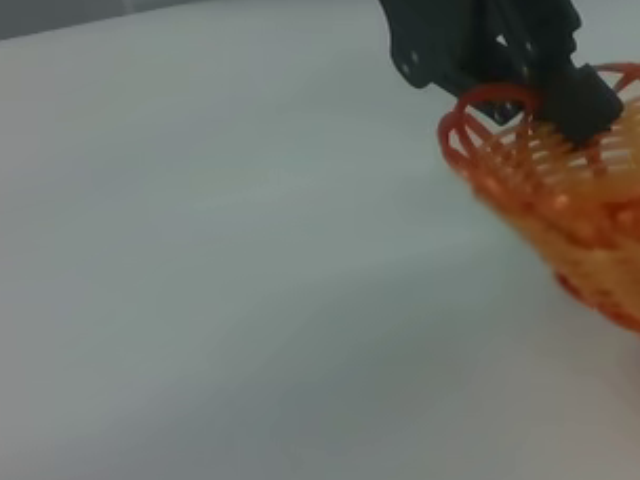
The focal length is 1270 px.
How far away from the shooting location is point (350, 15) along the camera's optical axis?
0.741 metres

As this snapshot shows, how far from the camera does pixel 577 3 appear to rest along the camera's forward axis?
0.693 meters

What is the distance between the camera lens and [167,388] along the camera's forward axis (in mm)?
382

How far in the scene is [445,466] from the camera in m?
0.321

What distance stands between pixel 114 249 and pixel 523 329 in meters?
0.174

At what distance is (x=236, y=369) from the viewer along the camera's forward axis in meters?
0.386

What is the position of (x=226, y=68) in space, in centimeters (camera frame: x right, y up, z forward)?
(-4.8, 9.0, 68.3)

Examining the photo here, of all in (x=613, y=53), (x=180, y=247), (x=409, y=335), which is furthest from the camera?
(x=613, y=53)

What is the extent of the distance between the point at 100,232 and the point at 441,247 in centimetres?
13.9

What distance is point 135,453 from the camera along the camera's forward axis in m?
0.352

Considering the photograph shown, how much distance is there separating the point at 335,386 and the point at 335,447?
0.106 ft

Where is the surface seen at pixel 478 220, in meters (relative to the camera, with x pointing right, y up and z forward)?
(0.057, 0.007, 0.454)

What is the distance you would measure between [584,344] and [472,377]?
0.035 meters

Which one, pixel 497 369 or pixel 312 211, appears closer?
pixel 497 369

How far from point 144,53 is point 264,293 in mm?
332

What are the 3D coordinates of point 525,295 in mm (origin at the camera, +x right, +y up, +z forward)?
(64, -18, 396)

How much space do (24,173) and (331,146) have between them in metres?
0.135

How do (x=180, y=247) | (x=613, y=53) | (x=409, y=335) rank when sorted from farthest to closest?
(x=613, y=53) → (x=180, y=247) → (x=409, y=335)

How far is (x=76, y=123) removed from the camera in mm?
632

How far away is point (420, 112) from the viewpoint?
22.49 inches

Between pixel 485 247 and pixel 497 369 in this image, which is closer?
pixel 497 369

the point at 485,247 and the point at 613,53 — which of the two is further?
the point at 613,53

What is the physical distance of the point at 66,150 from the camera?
0.597m
